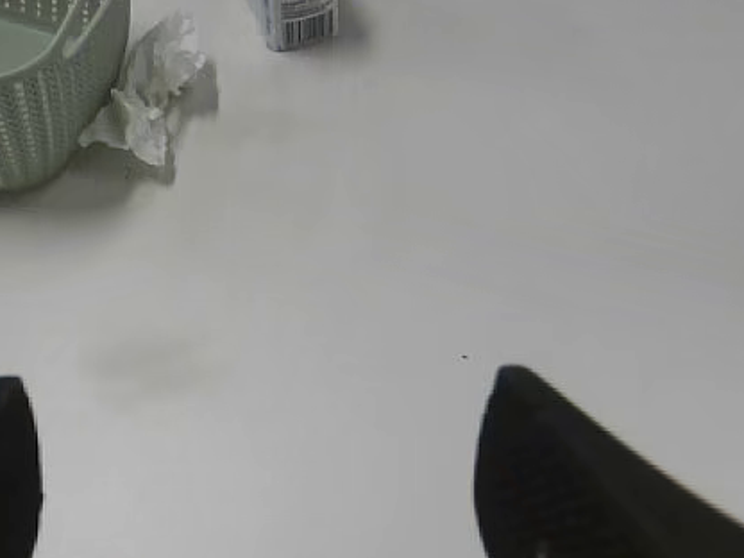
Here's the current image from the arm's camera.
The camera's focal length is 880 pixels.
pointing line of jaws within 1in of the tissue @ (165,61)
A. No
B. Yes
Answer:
A.
